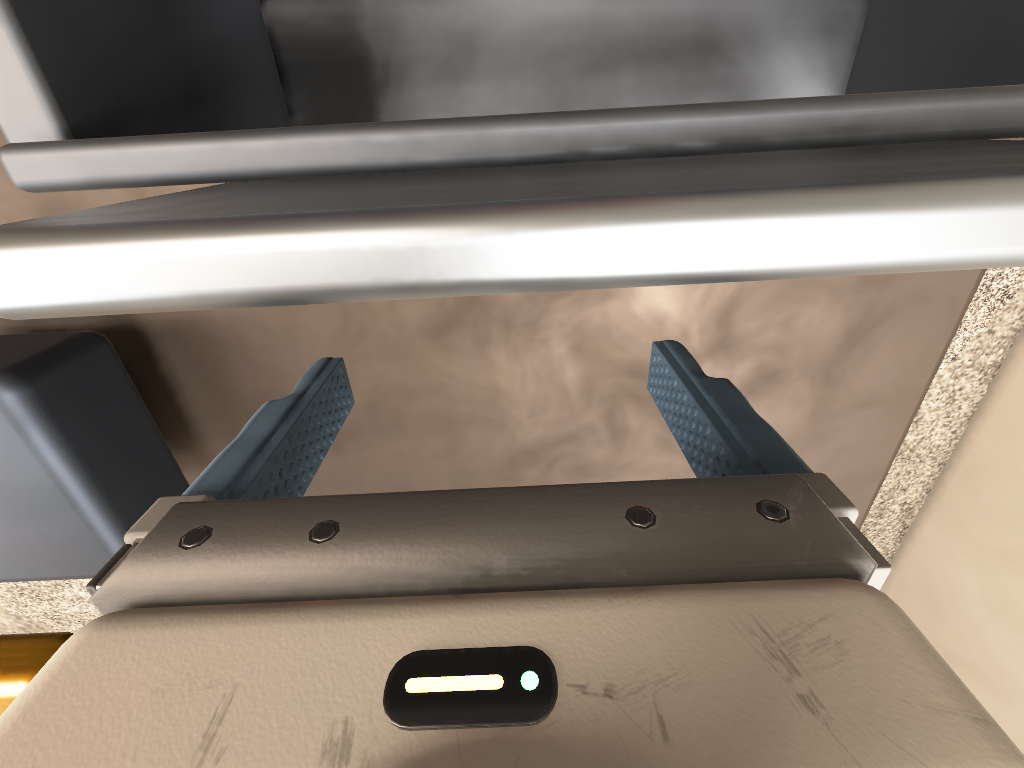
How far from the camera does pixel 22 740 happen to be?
1.83 inches

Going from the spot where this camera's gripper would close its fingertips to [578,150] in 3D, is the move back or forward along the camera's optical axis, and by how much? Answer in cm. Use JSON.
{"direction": "back", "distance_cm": 6.9}

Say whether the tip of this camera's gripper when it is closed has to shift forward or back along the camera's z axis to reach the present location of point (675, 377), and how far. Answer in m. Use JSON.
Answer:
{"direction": "back", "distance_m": 0.027}

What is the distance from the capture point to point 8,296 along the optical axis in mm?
71

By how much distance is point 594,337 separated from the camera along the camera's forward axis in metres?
0.272

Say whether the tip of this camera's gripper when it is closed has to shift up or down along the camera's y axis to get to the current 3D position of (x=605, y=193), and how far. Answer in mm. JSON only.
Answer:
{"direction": "up", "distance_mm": 26}

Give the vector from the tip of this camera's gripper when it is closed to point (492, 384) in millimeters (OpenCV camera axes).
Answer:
(-8, 4, 124)

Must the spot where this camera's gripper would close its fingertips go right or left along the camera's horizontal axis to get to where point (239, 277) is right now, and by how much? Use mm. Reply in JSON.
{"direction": "left", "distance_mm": 38}

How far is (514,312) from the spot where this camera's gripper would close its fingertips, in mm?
107

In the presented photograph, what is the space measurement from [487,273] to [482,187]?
0.090ft

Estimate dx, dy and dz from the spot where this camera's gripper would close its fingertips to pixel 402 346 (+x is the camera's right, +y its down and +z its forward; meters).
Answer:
(-0.063, -0.019, 0.109)

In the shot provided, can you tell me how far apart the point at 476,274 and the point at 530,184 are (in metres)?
0.030

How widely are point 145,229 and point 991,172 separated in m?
0.132

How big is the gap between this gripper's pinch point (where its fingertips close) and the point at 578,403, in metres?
0.142

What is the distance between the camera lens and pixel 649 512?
0.070 metres

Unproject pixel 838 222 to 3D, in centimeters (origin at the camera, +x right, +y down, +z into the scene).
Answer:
(4.9, -2.4, 6.7)

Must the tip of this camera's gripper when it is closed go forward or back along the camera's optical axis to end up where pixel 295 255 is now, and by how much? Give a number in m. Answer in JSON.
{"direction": "back", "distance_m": 0.096}

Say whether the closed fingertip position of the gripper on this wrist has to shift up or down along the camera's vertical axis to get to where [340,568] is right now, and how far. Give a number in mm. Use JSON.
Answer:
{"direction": "down", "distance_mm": 31}

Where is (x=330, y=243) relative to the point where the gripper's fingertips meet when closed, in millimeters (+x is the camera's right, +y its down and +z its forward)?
(-23, -17, -96)

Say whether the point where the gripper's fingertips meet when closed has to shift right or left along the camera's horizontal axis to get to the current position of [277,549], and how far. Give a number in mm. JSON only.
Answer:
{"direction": "left", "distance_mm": 31}
